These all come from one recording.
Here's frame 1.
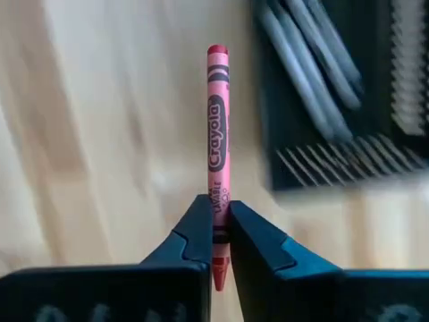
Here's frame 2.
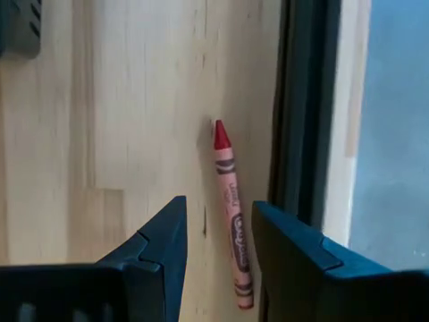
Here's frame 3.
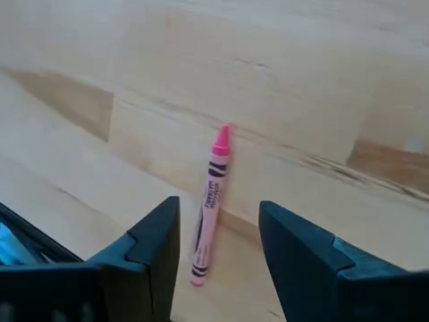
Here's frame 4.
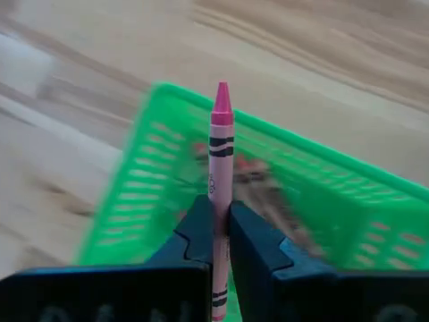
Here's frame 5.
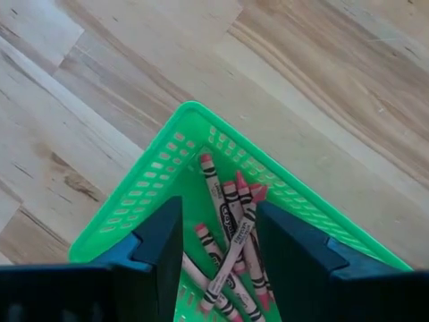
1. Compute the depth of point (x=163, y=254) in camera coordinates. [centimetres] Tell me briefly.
Point (x=163, y=254) has a depth from the camera of 6.8 cm.
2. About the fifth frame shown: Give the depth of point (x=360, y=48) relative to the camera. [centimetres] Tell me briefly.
From the lens, point (x=360, y=48) is about 20.6 cm away.
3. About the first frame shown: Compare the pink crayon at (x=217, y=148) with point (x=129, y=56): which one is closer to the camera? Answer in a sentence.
When the pink crayon at (x=217, y=148) and point (x=129, y=56) are compared by distance to the camera, the closer is the pink crayon at (x=217, y=148).
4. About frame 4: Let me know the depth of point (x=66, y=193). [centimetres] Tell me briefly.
Measured from the camera, point (x=66, y=193) is 20.8 cm away.
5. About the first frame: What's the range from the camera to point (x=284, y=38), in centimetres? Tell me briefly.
In camera coordinates, point (x=284, y=38) has a depth of 17.9 cm.
